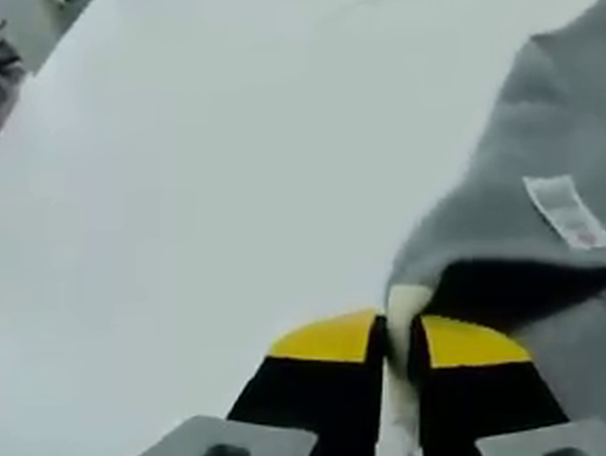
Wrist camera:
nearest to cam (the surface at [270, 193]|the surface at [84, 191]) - The surface at [270, 193]
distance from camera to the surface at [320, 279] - 225 millimetres
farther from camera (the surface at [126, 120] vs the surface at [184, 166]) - The surface at [126, 120]
